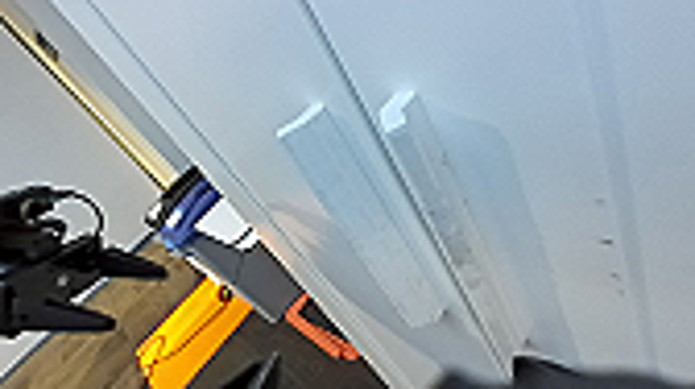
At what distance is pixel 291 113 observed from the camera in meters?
0.25

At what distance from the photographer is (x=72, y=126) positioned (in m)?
1.69

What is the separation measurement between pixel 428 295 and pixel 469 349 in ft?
0.33

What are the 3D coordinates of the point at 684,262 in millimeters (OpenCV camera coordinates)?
(132, 25, 136)

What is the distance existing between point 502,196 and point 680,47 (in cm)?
9.2

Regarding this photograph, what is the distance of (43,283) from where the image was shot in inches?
12.28

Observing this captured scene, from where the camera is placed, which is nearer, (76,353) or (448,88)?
(448,88)

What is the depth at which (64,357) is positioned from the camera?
94.75 inches

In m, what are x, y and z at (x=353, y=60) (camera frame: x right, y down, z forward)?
(0.008, -0.066, 0.173)

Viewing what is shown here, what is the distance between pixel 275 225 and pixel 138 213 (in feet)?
5.79

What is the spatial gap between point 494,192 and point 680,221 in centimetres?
6.8

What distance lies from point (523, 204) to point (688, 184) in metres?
0.06

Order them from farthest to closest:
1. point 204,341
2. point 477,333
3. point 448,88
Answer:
point 204,341
point 477,333
point 448,88

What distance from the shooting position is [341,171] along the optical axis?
225mm

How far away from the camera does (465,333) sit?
317 millimetres

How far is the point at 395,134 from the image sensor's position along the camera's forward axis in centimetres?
15.5

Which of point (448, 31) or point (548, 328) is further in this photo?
point (548, 328)

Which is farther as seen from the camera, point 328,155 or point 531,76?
point 328,155

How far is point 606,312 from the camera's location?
0.19 meters

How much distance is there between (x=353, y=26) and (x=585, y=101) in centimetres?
9.6

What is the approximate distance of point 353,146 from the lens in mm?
218

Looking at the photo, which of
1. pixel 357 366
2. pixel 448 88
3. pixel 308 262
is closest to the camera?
pixel 448 88

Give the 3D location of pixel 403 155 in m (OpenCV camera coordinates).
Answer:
(0.030, -0.019, 0.163)
